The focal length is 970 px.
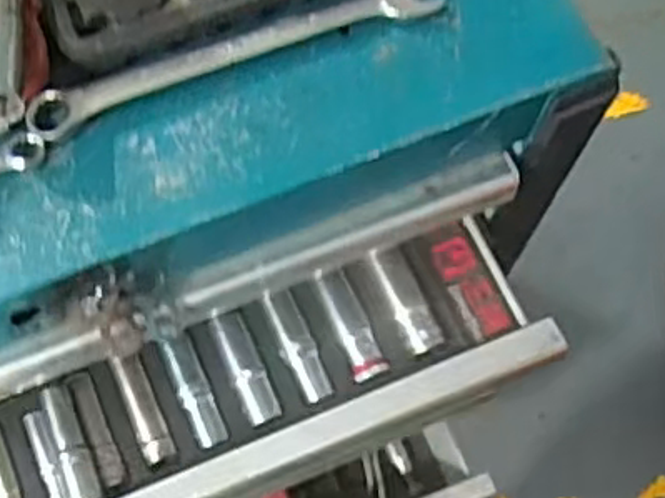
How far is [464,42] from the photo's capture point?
0.52 metres

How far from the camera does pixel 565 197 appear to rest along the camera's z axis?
140.5 cm

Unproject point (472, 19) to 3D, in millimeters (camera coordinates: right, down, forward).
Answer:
(73, -120, 521)

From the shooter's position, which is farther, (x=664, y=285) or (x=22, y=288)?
(x=664, y=285)

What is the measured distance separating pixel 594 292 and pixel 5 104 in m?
1.04

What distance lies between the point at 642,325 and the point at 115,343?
0.97m

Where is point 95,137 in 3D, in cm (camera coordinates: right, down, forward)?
(-12.0, -5.7, 49.0)

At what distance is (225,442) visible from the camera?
0.60 meters

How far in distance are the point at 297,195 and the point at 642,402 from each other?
0.91 metres

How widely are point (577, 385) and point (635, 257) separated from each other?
0.21 m

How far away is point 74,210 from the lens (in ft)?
1.56

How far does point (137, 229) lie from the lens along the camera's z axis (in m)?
0.47

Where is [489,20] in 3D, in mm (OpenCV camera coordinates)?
(82, -119, 521)

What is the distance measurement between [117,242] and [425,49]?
0.19 metres

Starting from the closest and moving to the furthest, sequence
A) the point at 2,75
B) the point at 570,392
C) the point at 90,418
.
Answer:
the point at 2,75
the point at 90,418
the point at 570,392

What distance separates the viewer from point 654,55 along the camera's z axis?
1.45 m

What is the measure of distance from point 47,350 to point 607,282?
3.264 ft

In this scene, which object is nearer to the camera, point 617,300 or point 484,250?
point 484,250

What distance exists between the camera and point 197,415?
600 millimetres

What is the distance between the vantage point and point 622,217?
1402 mm

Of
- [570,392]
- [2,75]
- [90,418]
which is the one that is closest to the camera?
[2,75]

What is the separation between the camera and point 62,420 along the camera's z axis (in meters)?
0.58
